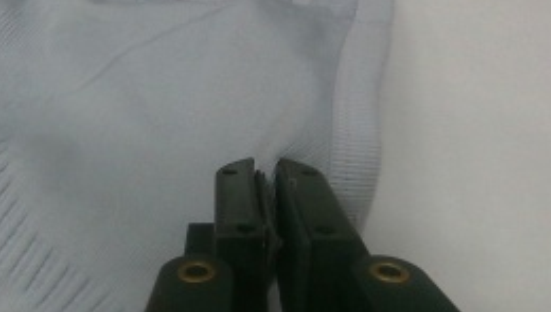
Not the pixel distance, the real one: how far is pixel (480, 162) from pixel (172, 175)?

0.122 metres

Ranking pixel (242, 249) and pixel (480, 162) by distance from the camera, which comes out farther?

That's pixel (480, 162).

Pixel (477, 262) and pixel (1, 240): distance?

Roughly 0.162 metres.

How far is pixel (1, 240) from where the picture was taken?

Pixel (1, 240) sits about 0.138 metres away.

